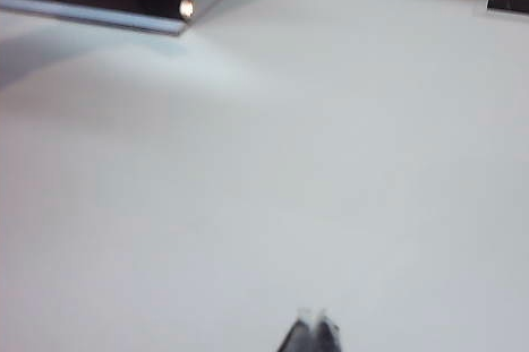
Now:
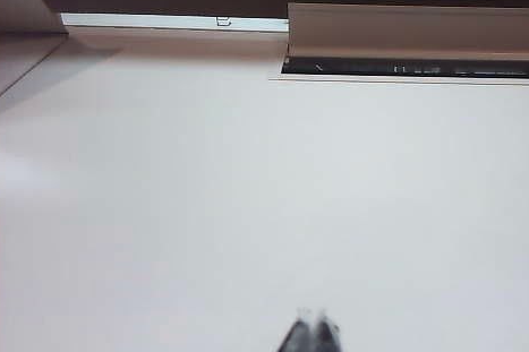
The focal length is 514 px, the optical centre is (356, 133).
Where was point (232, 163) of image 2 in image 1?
[440, 98]
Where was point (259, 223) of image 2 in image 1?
[472, 166]
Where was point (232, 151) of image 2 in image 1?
[439, 85]
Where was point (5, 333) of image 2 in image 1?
[237, 221]
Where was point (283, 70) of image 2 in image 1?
[489, 7]
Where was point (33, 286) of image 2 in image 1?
[260, 183]
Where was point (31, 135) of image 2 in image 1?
[251, 39]
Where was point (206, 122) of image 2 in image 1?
[412, 51]
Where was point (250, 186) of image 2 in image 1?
[460, 125]
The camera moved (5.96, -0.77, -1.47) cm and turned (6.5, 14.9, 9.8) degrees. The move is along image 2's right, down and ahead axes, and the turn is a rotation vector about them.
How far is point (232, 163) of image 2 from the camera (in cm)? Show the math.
Same point in image 1: (440, 98)
Lens distortion: small
Corrected for the turn = (440, 98) rotated by (-6.5, -14.9, -9.8) degrees = (304, 154)
Disparity in x = 304 − 232 = 72 px
Pixels from centre = 304 − 356 = -52 px
Depth = (focal length × move right − pixels from centre × move ahead) ÷ disparity = (514 × 5.96 − (-52) × (-1.47)) ÷ 72 = (3063.44 − 76.44) ÷ 72 = 2987 ÷ 72 = 41.5 cm
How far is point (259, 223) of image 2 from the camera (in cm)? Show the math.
Same point in image 1: (472, 166)
Lens distortion: small
Corrected for the turn = (472, 166) rotated by (-6.5, -14.9, -9.8) degrees = (346, 215)
Disparity in x = 346 − 259 = 87 px
Pixels from centre = 346 − 356 = -10 px
Depth = (focal length × move right − pixels from centre × move ahead) ÷ disparity = (514 × 5.96 − (-10) × (-1.47)) ÷ 87 = (3063.44 − 14.7) ÷ 87 = 3048.74 ÷ 87 = 35.0 cm
